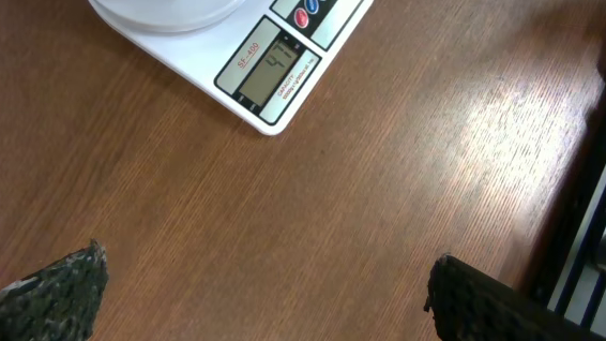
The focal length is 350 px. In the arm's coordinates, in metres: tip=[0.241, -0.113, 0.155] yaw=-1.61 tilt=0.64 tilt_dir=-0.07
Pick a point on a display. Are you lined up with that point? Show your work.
Display: at (264, 78)
Where the gripper would land, going straight down: (265, 233)
Gap right in the picture ≈ -0.002 m
Gap up in the picture ≈ 0.114 m
Picture right, in the arm's axes = (cos(yaw), sin(yaw)) = (cos(-1.61), sin(-1.61)) = (-0.039, -0.999)
Picture up, in the arm's axes = (-sin(yaw), cos(yaw)) = (0.999, -0.039)
Move = gap right × picture right + gap up × picture up = -0.002 × (-0.039, -0.999) + 0.114 × (0.999, -0.039) = (0.114, -0.002) m
Target = tip + move = (0.241, -0.113) + (0.114, -0.002) = (0.355, -0.115) m
Distance to move = √(0.114² + (-0.002)²) = 0.114 m
Lined up (within 0.02 m)? 0.114 ≥ 0.02, so no
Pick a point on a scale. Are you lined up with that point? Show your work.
Scale: at (247, 28)
Where the gripper would land, going straight down: (265, 233)
Gap right in the picture ≈ -0.016 m
Gap up in the picture ≈ 0.151 m
Picture right, in the arm's axes = (cos(yaw), sin(yaw)) = (cos(-1.61), sin(-1.61)) = (-0.039, -0.999)
Picture up, in the arm's axes = (-sin(yaw), cos(yaw)) = (0.999, -0.039)
Move = gap right × picture right + gap up × picture up = -0.016 × (-0.039, -0.999) + 0.151 × (0.999, -0.039) = (0.151, 0.010) m
Target = tip + move = (0.241, -0.113) + (0.151, 0.010) = (0.392, -0.103) m
Distance to move = √(0.151² + 0.010²) = 0.151 m
Lined up (within 0.02 m)? 0.151 ≥ 0.02, so no
